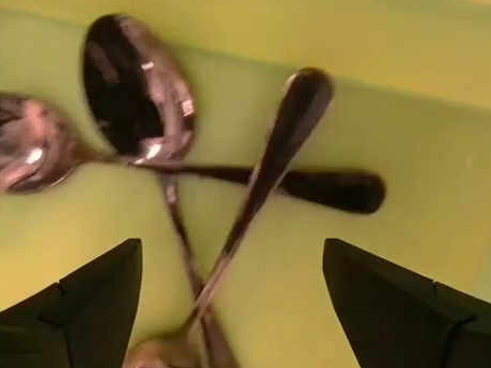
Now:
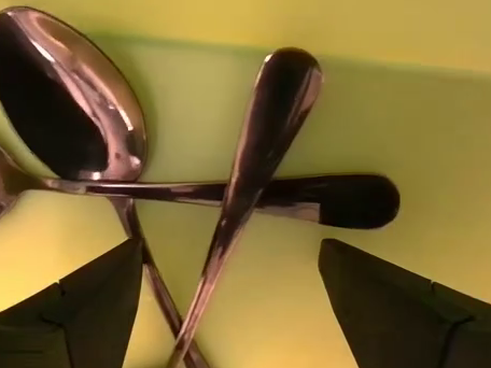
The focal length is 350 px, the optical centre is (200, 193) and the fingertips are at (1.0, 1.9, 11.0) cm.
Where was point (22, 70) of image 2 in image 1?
[110, 65]
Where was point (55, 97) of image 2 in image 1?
[131, 84]
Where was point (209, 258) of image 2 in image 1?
[231, 235]
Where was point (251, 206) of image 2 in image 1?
[268, 193]
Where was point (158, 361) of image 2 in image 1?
[176, 322]
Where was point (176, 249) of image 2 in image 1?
[206, 218]
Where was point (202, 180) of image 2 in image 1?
[234, 162]
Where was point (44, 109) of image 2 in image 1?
[120, 93]
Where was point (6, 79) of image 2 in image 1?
[94, 67]
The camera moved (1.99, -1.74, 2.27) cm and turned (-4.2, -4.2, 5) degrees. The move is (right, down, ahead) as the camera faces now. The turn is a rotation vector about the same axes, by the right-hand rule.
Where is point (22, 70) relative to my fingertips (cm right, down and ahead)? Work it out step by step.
Same point in image 1: (110, 65)
Lens distortion: small
Corrected for the turn = (110, 65) rotated by (4.2, 4.2, -5) degrees = (123, 45)
Disparity in x = 123 - 22 = 101 px
Pixels from centre = 123 - 200 = -77 px
Depth = (focal length × move right - pixels from centre × move ahead) / disparity = (350 × 1.99 - (-77) × 2.27) / 101 = (696.5 - (-174.79)) / 101 = 871.29 / 101 = 8.6 cm
Right of the camera = (x - centre x) × depth / focal length = (22 - 200) × 8.6 / 350 = -4.4 cm
Down from the camera = (y - centre y) × depth / focal length = (70 - 193) × 8.6 / 350 = -3.0 cm
From the fingertips = (right, down, depth) - fingertips = (-4.4, -3.0, 8.6) - (1.0, 1.9, 11.0) = (-5.4, -4.9, -2.4) cm
Between the fingers? no
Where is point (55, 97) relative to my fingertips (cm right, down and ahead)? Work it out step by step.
Same point in image 1: (131, 84)
Lens distortion: small
Corrected for the turn = (131, 84) rotated by (4.2, 4.2, -5) degrees = (145, 62)
Disparity in x = 145 - 55 = 90 px
Pixels from centre = 145 - 200 = -55 px
Depth = (focal length × move right - pixels from centre × move ahead) / disparity = (350 × 1.99 - (-55) × 2.27) / 90 = (696.5 - (-124.85)) / 90 = 821.35 / 90 = 9.1 cm
Right of the camera = (x - centre x) × depth / focal length = (55 - 200) × 9.1 / 350 = -3.8 cm
Down from the camera = (y - centre y) × depth / focal length = (97 - 193) × 9.1 / 350 = -2.5 cm
From the fingertips = (right, down, depth) - fingertips = (-3.8, -2.5, 9.1) - (1.0, 1.9, 11.0) = (-4.8, -4.4, -1.9) cm
Between the fingers? no
